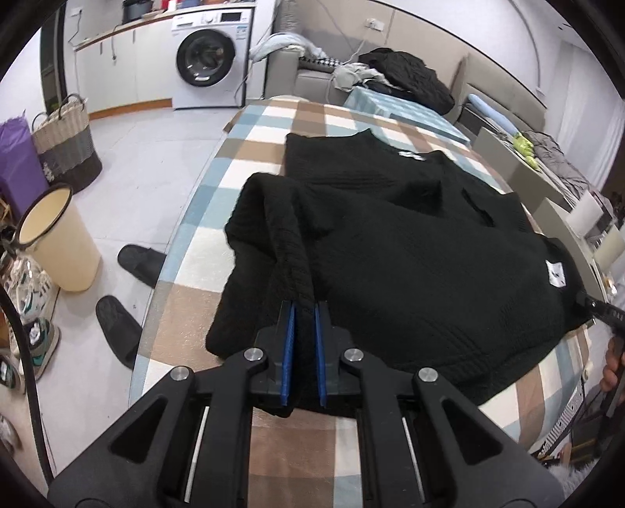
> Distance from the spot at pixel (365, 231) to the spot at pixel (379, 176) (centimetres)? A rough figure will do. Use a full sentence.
A straight line from the spot at pixel (379, 176) to the spot at pixel (365, 231) would be 12 centimetres long.
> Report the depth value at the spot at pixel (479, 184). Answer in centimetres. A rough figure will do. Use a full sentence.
The spot at pixel (479, 184) lies at roughly 37 centimetres from the camera.
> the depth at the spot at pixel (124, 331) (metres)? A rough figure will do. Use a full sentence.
The distance from the camera to the spot at pixel (124, 331) is 0.51 metres.
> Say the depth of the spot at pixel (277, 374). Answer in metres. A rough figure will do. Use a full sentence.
The range from the camera to the spot at pixel (277, 374) is 0.07 metres.
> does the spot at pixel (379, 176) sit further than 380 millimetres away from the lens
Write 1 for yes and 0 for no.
0
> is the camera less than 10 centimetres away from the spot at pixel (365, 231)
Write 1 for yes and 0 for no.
0
